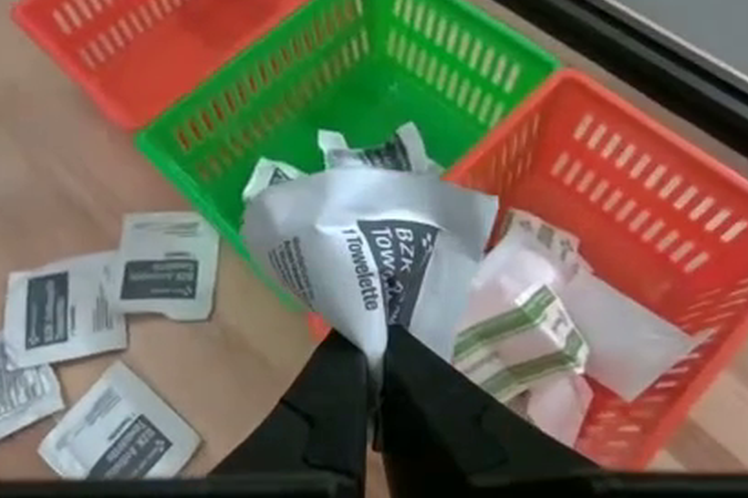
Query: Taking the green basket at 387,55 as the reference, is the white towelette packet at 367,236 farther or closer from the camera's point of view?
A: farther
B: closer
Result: B
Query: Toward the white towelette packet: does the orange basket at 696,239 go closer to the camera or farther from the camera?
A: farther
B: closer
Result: B
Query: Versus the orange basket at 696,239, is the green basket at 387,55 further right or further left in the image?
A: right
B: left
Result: B
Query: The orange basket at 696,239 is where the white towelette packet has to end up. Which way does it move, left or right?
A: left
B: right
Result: B
